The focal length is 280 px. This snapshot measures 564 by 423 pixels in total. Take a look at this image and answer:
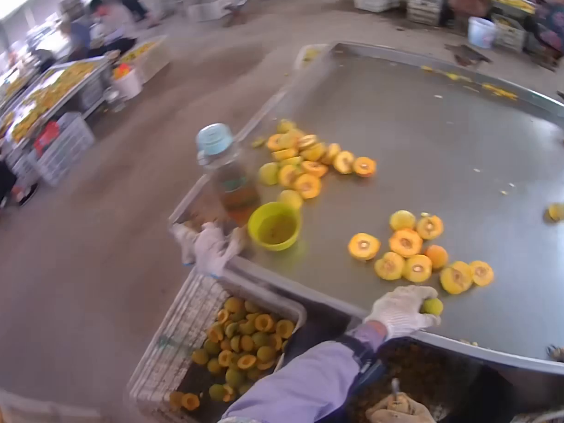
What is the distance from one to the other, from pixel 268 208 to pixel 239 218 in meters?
0.114

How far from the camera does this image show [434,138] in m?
0.762

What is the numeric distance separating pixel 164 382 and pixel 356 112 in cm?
110.7

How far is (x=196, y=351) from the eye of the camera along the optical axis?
885 millimetres

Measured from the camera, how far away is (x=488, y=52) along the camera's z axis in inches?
63.55

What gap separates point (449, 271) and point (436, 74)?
0.865 m

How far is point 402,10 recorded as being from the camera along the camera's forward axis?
2250 mm

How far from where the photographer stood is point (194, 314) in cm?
83.8

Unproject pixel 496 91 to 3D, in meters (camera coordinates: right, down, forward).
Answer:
(0.893, -0.493, 0.852)

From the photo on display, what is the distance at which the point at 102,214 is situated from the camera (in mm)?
1988

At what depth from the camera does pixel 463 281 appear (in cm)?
48.8

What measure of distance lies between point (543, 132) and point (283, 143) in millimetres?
1048

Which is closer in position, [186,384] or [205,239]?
[205,239]

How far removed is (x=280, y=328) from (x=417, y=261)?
1.665 ft

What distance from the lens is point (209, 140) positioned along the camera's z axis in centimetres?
53.8

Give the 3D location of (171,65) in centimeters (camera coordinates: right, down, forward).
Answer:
(-108.6, -134.9, 228.7)

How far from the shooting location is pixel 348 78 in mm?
996

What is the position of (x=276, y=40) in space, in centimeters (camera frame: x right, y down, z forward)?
(-9.0, -157.9, 228.3)

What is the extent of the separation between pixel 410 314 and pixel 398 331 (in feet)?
0.120
